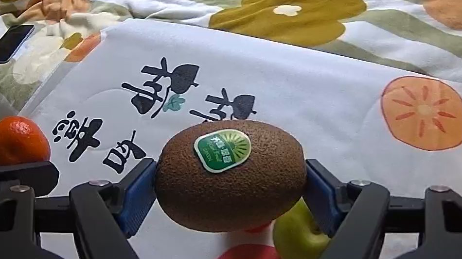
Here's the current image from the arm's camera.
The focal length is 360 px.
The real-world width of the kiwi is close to 5.3 centimeters.
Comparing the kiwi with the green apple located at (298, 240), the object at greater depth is the green apple.
